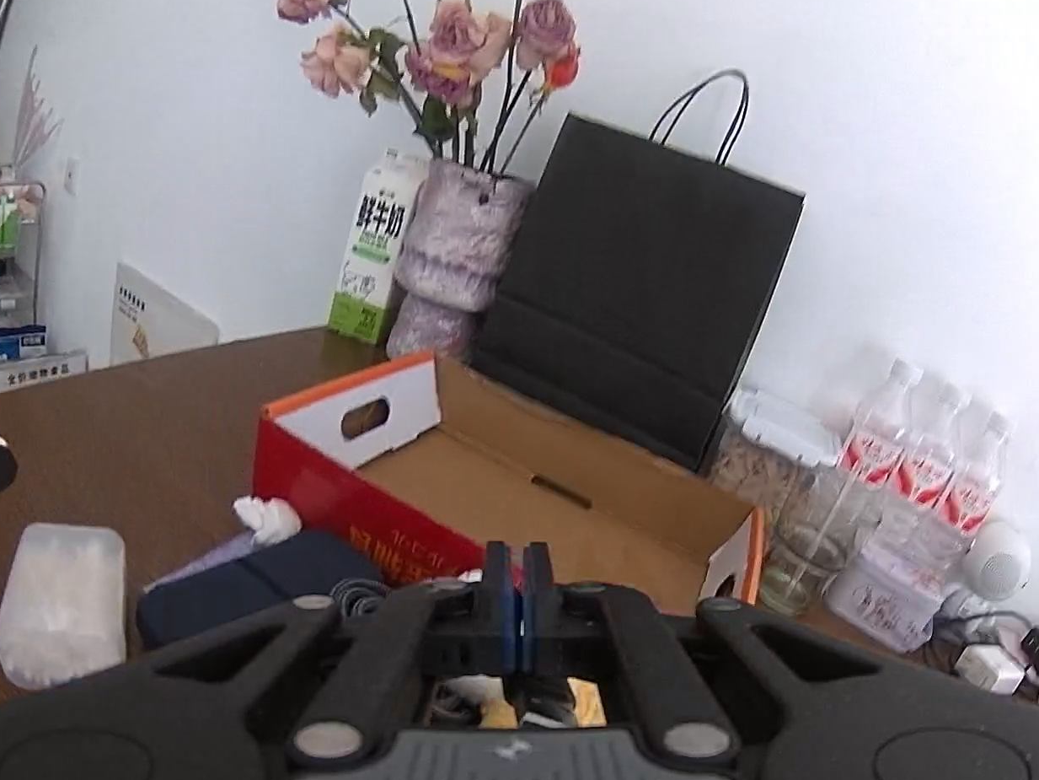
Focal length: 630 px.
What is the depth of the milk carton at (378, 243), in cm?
77.3
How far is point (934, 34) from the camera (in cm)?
46.1
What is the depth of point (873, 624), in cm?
49.0
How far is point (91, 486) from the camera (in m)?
0.36
